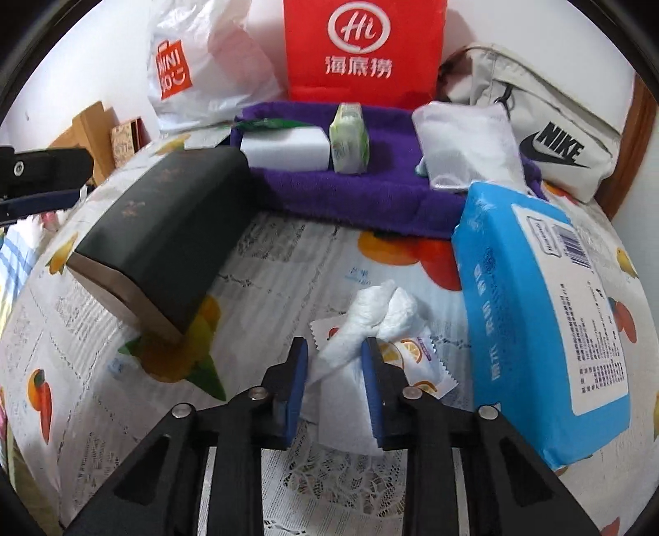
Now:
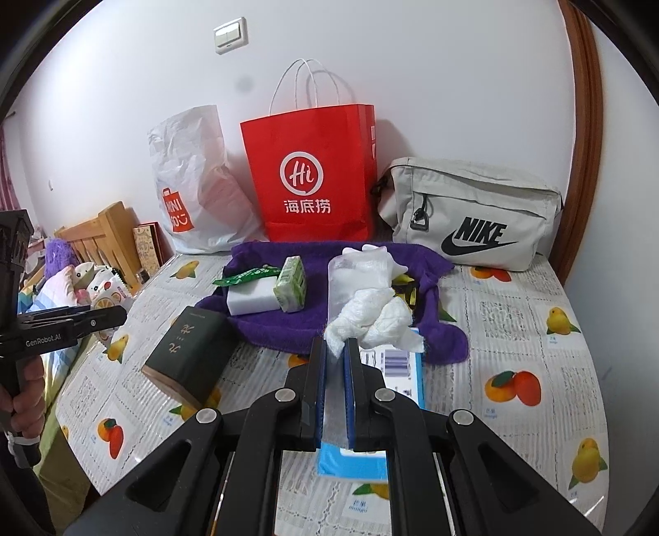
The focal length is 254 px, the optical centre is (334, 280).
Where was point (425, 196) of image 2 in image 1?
[508, 87]
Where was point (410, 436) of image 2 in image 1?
on the gripper
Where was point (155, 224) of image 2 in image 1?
[138, 120]
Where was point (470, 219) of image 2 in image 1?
[554, 126]
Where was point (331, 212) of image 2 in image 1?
[391, 77]
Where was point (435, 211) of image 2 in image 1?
[517, 106]
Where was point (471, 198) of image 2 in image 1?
[555, 105]
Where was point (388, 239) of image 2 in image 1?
hidden
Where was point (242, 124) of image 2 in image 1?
out of view
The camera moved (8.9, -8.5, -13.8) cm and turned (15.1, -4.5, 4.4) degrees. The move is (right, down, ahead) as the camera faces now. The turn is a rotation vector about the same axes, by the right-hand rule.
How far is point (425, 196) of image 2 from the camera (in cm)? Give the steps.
Same point in image 1: (508, 87)
Lens distortion: too large to triangulate
Estimated depth ≈ 39.7 cm
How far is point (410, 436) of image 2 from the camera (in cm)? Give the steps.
Same point in image 1: it moves with the camera, so can't triangulate
Estimated depth ≈ 5.5 cm
